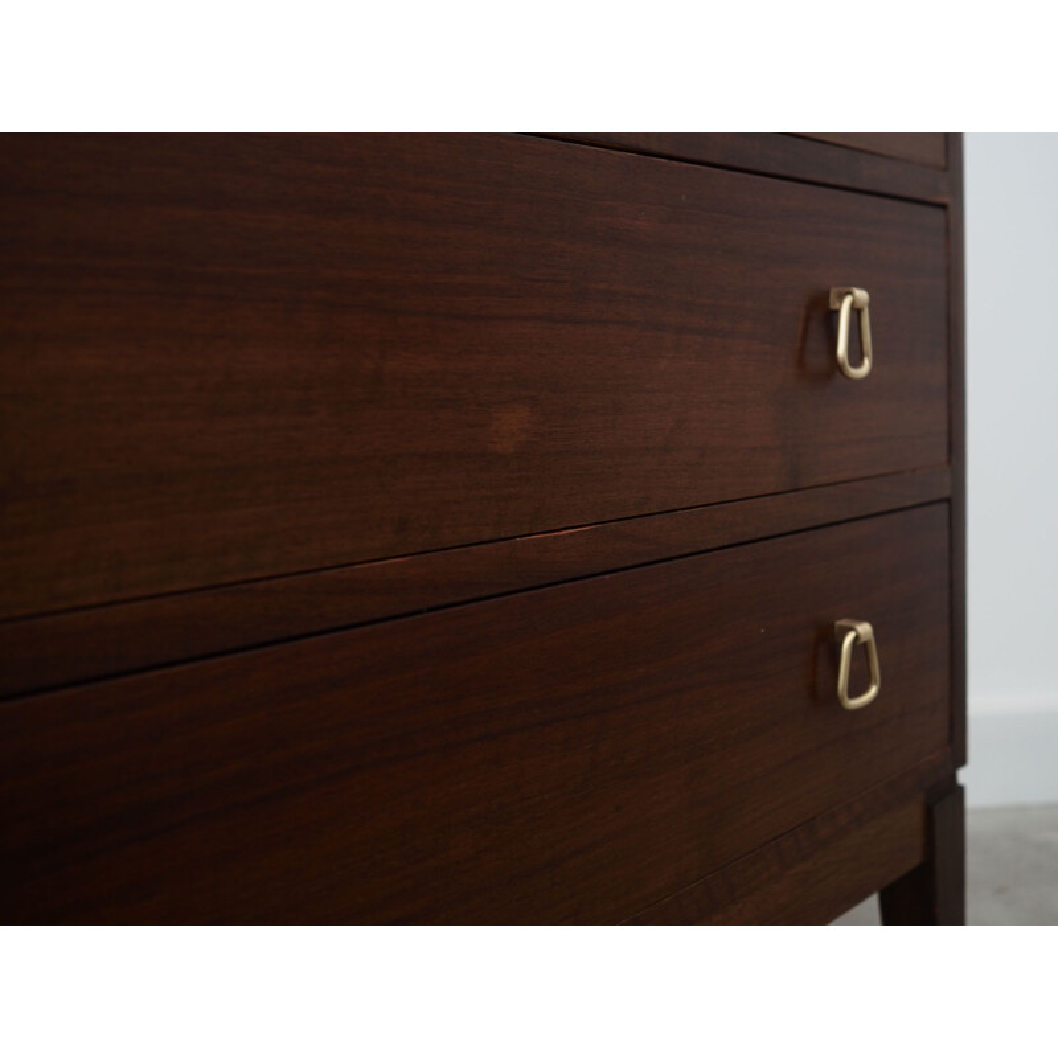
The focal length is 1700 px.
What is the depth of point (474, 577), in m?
0.807
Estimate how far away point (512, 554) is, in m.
0.819
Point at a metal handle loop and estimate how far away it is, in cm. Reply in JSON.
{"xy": [844, 311], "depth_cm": 96.6}
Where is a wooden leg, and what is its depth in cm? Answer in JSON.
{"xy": [934, 873], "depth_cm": 113.1}
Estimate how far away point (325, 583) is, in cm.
76.0
